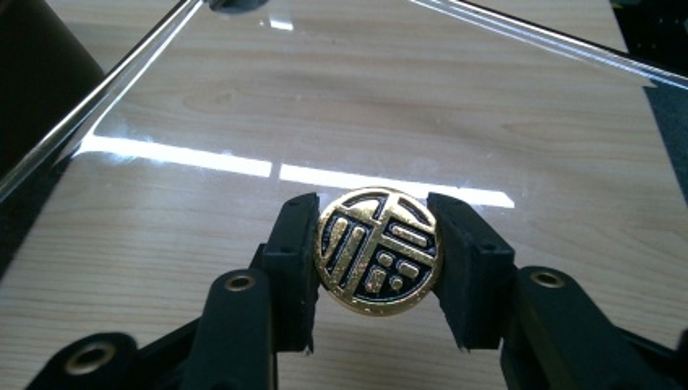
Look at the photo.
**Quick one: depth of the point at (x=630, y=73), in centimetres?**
20.4

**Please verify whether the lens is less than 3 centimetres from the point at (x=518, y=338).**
no

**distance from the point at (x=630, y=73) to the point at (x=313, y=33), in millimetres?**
191

